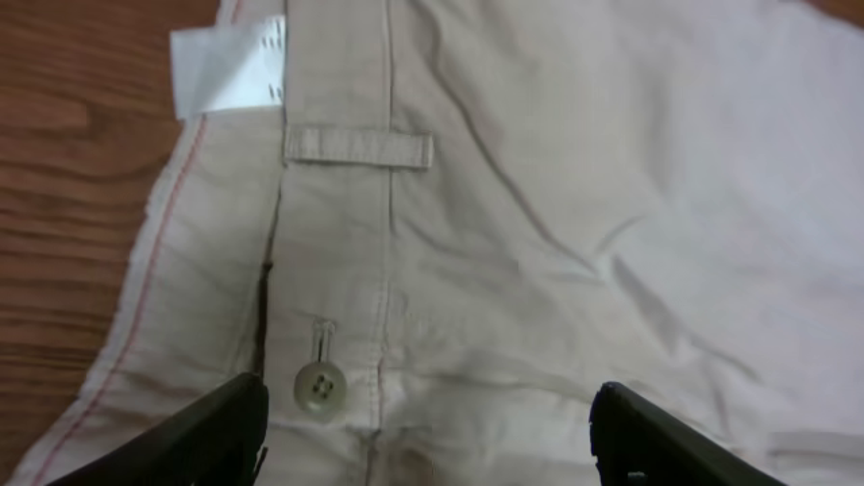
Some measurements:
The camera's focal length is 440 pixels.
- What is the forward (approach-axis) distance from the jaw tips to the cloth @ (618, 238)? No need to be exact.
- The forward offset of the cloth @ (618, 238) from the gripper's fingertips along the tool axis is 13cm.
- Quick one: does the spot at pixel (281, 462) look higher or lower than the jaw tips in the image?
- In the image, the spot at pixel (281, 462) appears lower than the jaw tips.
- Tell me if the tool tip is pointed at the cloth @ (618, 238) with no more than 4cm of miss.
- No.
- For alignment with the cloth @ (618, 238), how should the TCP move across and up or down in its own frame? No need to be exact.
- The in-plane displacement from the gripper axis to the cloth @ (618, 238) amounts to 9cm to the right and 2cm down.
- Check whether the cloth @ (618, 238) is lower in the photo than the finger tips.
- No.
